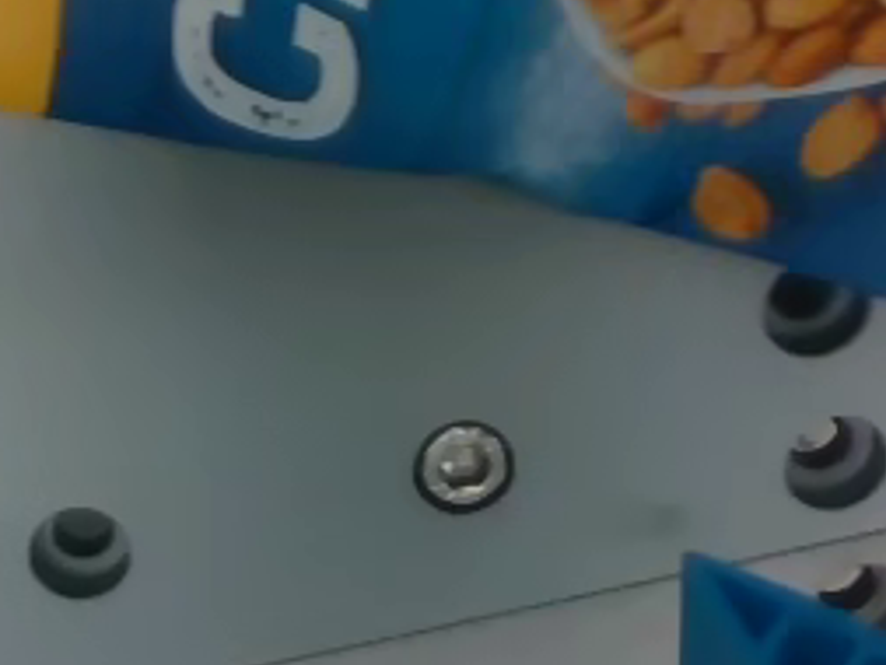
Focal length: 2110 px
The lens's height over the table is 33.6 centimetres.
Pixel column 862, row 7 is 2.1 centimetres above the table.
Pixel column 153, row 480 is 0.0 centimetres above the table.
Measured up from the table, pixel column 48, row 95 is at 2.9 centimetres.
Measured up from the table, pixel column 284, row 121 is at 2.7 centimetres.
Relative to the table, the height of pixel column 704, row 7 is 2.6 centimetres.
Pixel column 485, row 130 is 2.5 centimetres above the table.
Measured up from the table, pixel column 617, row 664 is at 0.0 centimetres.
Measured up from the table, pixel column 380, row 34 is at 3.0 centimetres.
